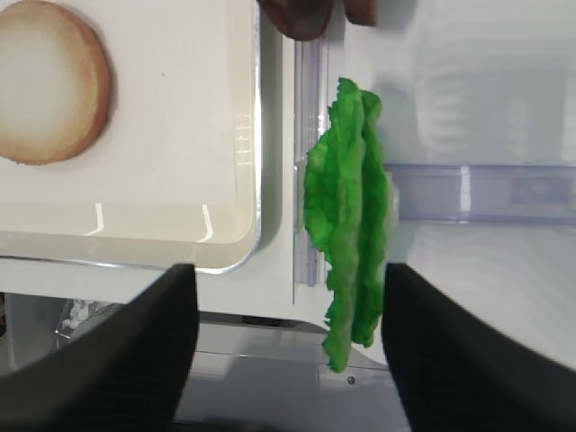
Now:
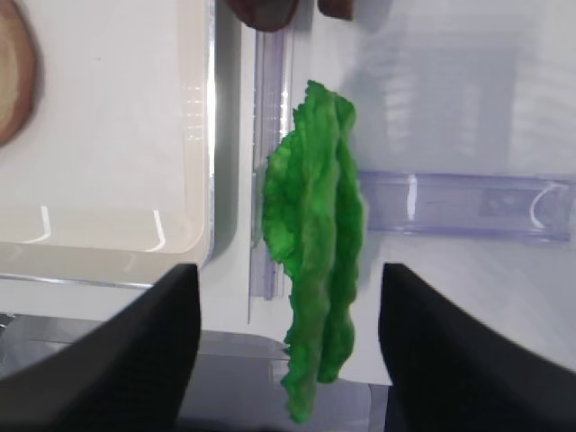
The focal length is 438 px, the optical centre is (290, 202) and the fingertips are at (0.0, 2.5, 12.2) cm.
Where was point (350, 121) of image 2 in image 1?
[376, 110]
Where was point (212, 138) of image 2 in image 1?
[259, 136]
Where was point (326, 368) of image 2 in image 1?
[360, 327]
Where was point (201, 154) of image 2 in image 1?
[249, 152]
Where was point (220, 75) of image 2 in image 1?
[264, 83]
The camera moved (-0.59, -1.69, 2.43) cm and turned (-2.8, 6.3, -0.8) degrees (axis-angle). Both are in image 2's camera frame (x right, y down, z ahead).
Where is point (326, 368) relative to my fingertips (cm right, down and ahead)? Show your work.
Same point in image 1: (360, 327)
Lens distortion: small
Corrected for the turn = (360, 327) rotated by (2.8, -6.3, 0.8) degrees = (309, 303)
Parallax in y = 303 − 368 = -65 px
Pixels from centre = 303 − 202 = 101 px
Depth = (focal length × move down − pixels from centre × move ahead) ÷ parallax = (438 × (-1.69) − 101 × 2.43) ÷ (-65) = (-740.22 − 245.43) ÷ (-65) = -985.65 ÷ (-65) = 15.2 cm
Right of the camera = (x − centre x) × depth ÷ focal length = (326 − 290) × 15.2 ÷ 438 = 1.2 cm
Down from the camera = (y − centre y) × depth ÷ focal length = (368 − 202) × 15.2 ÷ 438 = 5.8 cm
From the fingertips = (right, down, depth) − fingertips = (1.2, 5.8, 15.2) − (0.0, 2.5, 12.2) = (1.2, 3.3, 3.0) cm
Between the fingers? no
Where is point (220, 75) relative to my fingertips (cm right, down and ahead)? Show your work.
Same point in image 1: (264, 83)
Lens distortion: small
Corrected for the turn = (264, 83) rotated by (2.8, -6.3, 0.8) degrees = (216, 57)
Parallax in y = 57 − 75 = -18 px
Pixels from centre = 57 − 202 = -145 px
Depth = (focal length × move down − pixels from centre × move ahead) ÷ parallax = (438 × (-1.69) − (-145) × 2.43) ÷ (-18) = (-740.22 − (-352.35)) ÷ (-18) = -387.87 ÷ (-18) = 21.5 cm
Right of the camera = (x − centre x) × depth ÷ focal length = (220 − 290) × 21.5 ÷ 438 = -3.4 cm
Down from the camera = (y − centre y) × depth ÷ focal length = (75 − 202) × 21.5 ÷ 438 = -6.2 cm
From the fingertips = (right, down, depth) − fingertips = (-3.4, -6.2, 21.5) − (0.0, 2.5, 12.2) = (-3.4, -8.7, 9.3) cm
Between the fingers? no
